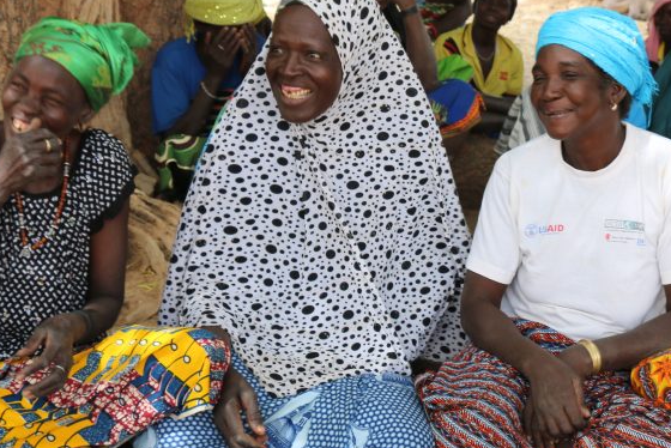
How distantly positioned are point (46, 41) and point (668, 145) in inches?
70.6

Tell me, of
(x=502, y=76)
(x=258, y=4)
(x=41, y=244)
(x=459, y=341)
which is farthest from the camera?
(x=502, y=76)

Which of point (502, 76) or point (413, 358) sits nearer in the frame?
point (413, 358)

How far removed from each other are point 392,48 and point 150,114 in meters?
2.32

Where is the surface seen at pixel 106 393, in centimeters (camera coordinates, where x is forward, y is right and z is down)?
(293, -62, 45)

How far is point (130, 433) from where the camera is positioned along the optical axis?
2.96 meters

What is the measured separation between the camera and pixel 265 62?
131 inches

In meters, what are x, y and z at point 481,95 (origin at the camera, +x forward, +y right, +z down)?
(6.18, 0.84, -0.74)

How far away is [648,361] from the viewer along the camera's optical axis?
3.02 metres

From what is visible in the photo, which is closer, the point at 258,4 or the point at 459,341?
the point at 459,341

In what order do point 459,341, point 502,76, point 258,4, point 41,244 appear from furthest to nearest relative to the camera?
point 502,76
point 258,4
point 459,341
point 41,244

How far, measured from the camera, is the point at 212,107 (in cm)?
512

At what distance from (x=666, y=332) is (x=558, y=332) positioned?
12.2 inches

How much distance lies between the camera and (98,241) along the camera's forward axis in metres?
3.14

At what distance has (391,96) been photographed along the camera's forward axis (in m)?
3.48

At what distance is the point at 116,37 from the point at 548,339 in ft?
5.04

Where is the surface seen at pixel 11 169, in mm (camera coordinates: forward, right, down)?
(2820, -842, -142)

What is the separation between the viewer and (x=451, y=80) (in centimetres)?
559

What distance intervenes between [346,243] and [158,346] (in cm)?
76

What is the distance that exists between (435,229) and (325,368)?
1.99 feet

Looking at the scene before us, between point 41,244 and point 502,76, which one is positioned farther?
point 502,76

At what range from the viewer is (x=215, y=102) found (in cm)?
512

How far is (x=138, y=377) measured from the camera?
2.94 m
